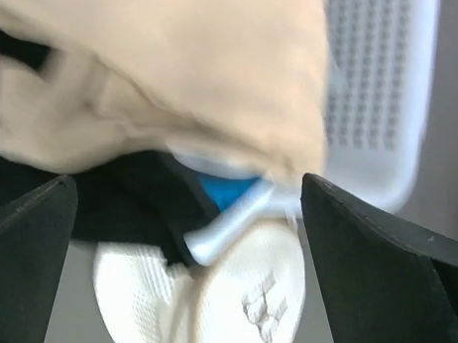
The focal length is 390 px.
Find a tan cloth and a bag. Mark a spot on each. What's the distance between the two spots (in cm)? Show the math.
Tan cloth: at (160, 25), depth ≈ 21.3 cm
Bag: at (239, 312), depth ≈ 30.6 cm
Gap in the image plane ≈ 21.0 cm
Depth gap = 30.6 - 21.3 = 9.3 cm
Distance = √(gap in the image plane² + depth gap²) = √(21.0² + 9.3²) = 23.0 cm
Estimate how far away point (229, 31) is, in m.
0.23
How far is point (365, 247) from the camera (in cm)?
9.5
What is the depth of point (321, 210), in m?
0.13
